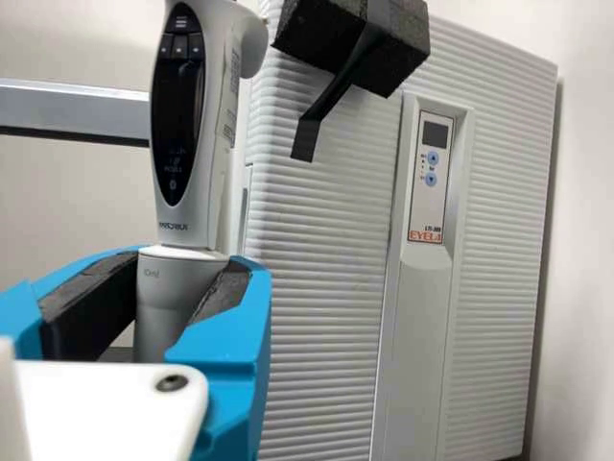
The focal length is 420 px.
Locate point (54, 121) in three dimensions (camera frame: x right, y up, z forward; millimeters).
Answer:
(-221, 96, 372)

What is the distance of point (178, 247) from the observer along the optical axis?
12.4cm

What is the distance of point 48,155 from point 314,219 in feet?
3.08

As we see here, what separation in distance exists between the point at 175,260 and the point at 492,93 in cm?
39.2

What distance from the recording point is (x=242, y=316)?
9.1 cm

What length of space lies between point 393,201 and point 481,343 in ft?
0.55

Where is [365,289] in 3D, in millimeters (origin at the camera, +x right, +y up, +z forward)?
(50, -50, 357)

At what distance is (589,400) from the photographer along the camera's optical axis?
0.39m

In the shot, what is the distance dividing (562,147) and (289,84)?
0.31 metres

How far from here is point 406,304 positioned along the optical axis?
14.55 inches

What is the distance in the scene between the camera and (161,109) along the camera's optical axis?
0.12 metres

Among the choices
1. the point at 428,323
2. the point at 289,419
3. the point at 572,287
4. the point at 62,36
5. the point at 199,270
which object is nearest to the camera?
the point at 199,270

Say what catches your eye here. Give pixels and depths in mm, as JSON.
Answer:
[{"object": "pipette", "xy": [193, 126], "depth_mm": 118}]

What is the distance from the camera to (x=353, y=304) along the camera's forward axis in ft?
1.16

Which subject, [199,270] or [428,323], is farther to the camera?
[428,323]

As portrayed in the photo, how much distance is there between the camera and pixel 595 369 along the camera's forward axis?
1.277 ft

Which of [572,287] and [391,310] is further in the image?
[572,287]

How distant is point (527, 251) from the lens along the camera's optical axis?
43.4cm
